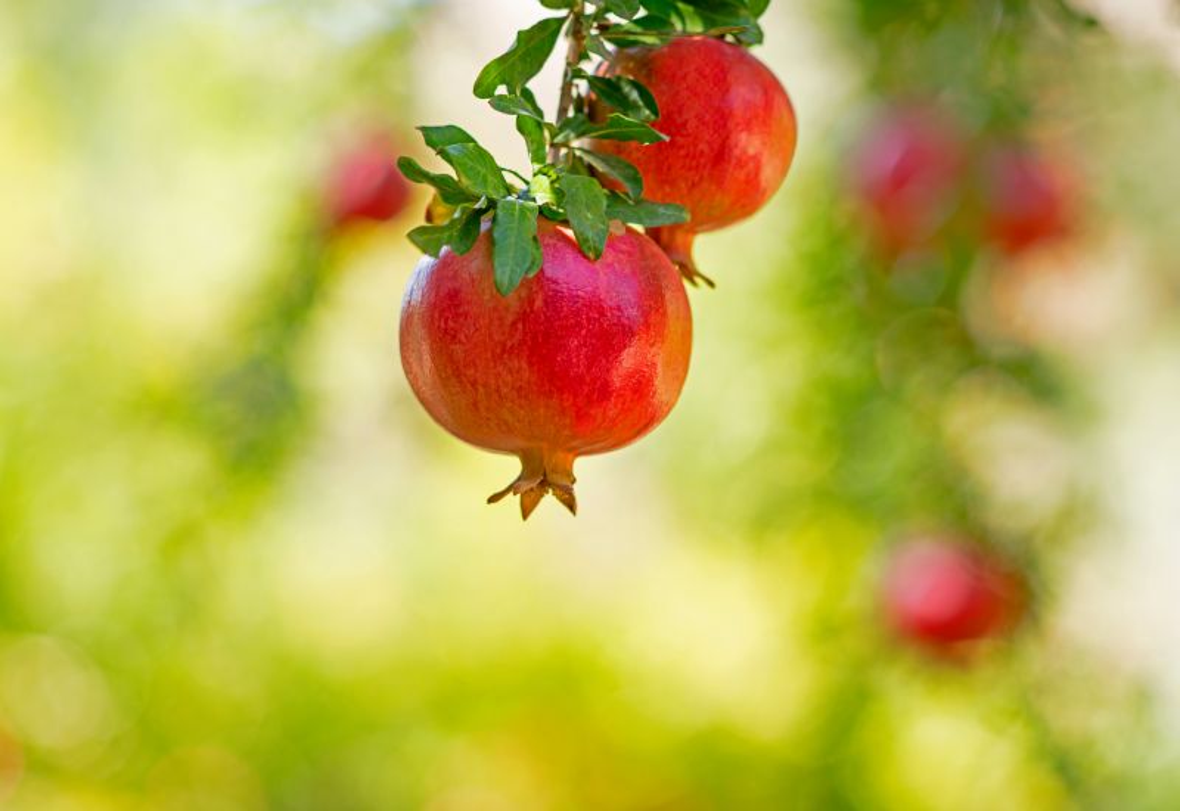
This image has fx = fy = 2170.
how wide would u say the pomegranate calyx at (542, 482) is
Use cm. Round it. Format: JSON
=> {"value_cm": 3}
Estimate depth: the pomegranate calyx at (542, 482). Use cm. Round it. Format: JSON
=> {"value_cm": 66}
Edge to edge, how wide is the ripe red pomegranate at (549, 353) (cm)? Round it. Format: JSON
=> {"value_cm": 8}
What's your best estimate of how long the green leaf at (617, 130) is (cm)? Round it. Format: JSON
=> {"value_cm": 3}
I'm curious how long the green foliage at (519, 59) is. Use cm. Round it. Format: JSON
=> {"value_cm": 4}
Depth reading at the green leaf at (617, 130) (cm)? Round it. Format: JSON
=> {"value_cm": 64}
How far is the ripe red pomegranate at (549, 353) from where the picture was taken (cm)? Round it. Format: JSON
=> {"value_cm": 62}
